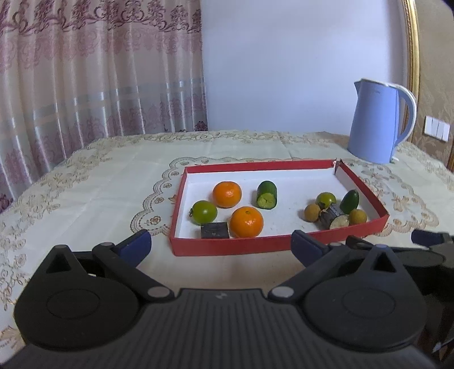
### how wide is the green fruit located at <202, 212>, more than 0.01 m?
yes

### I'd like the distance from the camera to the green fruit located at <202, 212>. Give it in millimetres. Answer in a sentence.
The distance from the camera to the green fruit located at <202, 212> is 282 mm.

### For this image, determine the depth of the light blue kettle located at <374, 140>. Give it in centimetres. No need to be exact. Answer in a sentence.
From where the picture was taken, the light blue kettle located at <374, 140> is about 46 cm away.

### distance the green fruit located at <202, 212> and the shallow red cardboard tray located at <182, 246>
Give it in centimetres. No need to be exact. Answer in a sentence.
A straight line from the green fruit located at <202, 212> to the shallow red cardboard tray located at <182, 246> would be 6 cm long.

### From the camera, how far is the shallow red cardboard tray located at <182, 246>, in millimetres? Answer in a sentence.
The distance from the camera to the shallow red cardboard tray located at <182, 246> is 234 mm.

